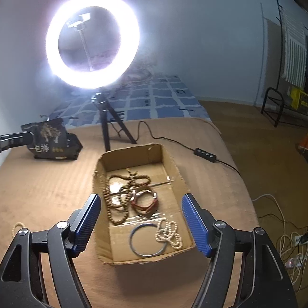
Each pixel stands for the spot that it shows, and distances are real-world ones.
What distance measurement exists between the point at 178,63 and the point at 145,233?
1.565 metres

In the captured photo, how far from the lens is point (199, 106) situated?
0.715 metres

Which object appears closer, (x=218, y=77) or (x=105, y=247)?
(x=105, y=247)

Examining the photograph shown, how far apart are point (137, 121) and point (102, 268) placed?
519 mm

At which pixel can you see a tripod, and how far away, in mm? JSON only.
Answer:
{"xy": [106, 128], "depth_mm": 383}

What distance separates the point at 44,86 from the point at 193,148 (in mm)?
1027

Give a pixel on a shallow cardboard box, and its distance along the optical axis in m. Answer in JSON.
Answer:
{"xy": [169, 163], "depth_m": 0.337}

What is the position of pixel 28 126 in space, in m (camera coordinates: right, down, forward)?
(-0.434, -0.101, 0.362)

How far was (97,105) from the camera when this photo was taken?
0.356 metres

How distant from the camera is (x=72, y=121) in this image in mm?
646

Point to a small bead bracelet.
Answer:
[17, 226]

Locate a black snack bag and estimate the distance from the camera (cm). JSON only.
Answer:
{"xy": [52, 140], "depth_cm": 38.8}

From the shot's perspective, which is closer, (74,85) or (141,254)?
(141,254)

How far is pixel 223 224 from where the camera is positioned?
7.4 cm

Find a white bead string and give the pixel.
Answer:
(169, 233)

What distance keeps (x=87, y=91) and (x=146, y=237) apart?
3.717ft

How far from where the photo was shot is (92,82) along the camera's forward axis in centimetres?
30.9

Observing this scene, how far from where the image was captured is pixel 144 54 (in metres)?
0.873

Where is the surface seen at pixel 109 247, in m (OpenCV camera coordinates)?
(-0.079, 0.171, 0.218)

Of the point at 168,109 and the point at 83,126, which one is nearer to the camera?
the point at 83,126

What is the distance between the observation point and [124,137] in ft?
1.655

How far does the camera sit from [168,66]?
1334 mm

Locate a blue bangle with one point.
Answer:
(147, 241)
